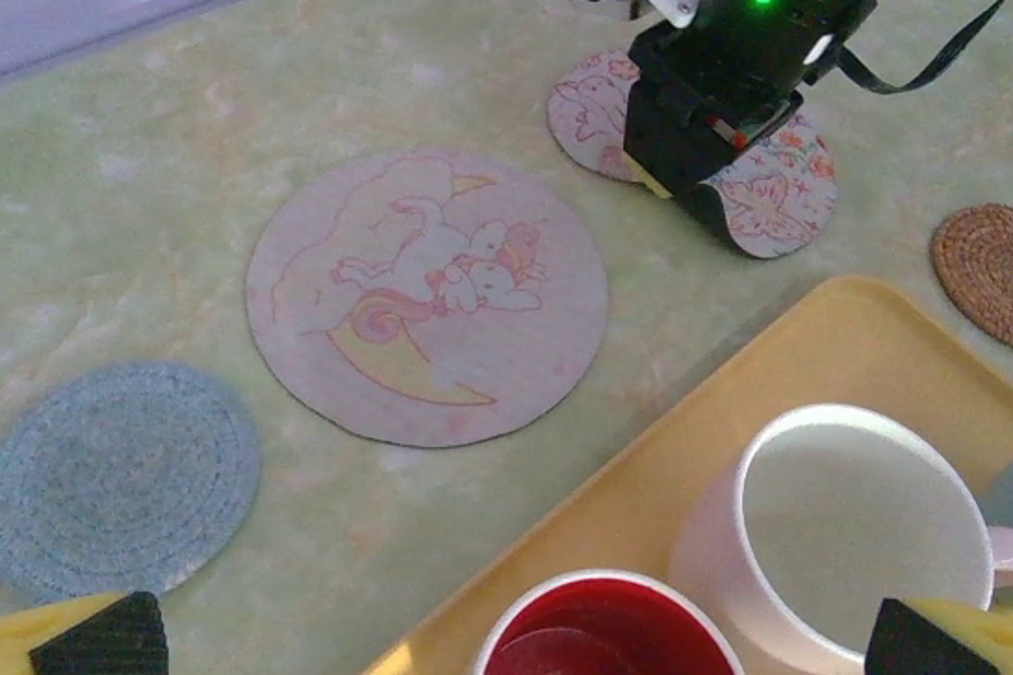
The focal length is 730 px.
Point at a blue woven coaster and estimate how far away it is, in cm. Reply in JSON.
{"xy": [119, 477], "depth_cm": 29.5}
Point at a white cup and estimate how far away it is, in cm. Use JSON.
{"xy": [858, 536], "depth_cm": 26.5}
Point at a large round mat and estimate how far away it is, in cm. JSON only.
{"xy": [425, 295], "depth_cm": 36.2}
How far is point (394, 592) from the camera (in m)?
0.292
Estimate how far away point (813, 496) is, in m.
0.274
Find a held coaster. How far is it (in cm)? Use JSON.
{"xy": [774, 203], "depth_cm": 42.6}
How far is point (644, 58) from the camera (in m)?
0.318
